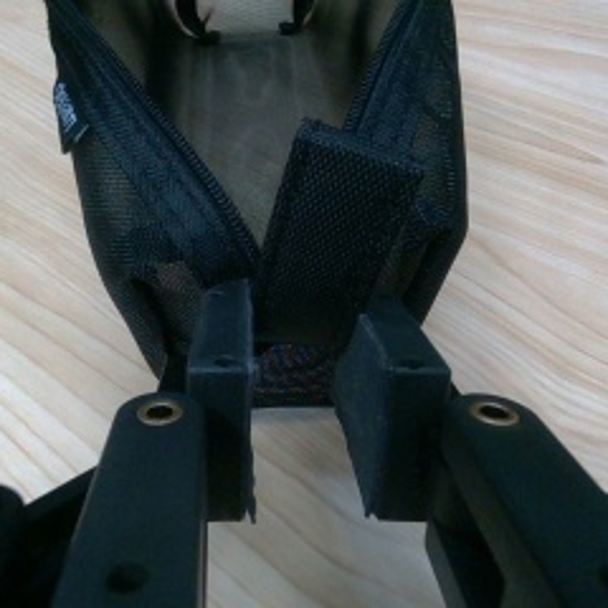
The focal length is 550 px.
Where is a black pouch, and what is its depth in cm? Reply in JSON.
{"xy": [264, 138], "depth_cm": 21.1}
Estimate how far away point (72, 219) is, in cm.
19.4
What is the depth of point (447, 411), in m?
0.072
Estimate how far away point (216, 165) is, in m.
0.203
